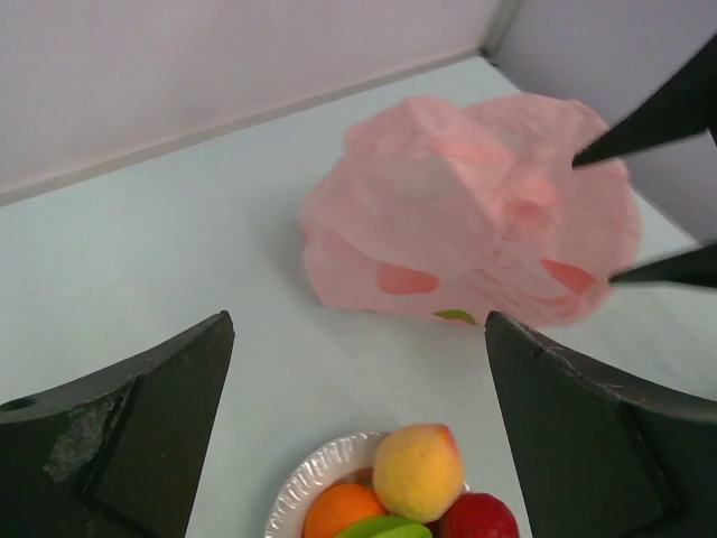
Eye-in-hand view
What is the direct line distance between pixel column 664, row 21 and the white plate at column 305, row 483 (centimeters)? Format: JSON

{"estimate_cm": 84}

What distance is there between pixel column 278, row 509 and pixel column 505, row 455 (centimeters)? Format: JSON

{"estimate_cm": 25}

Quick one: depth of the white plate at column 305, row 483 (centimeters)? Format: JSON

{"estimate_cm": 39}

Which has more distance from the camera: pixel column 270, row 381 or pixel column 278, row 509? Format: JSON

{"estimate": "pixel column 270, row 381"}

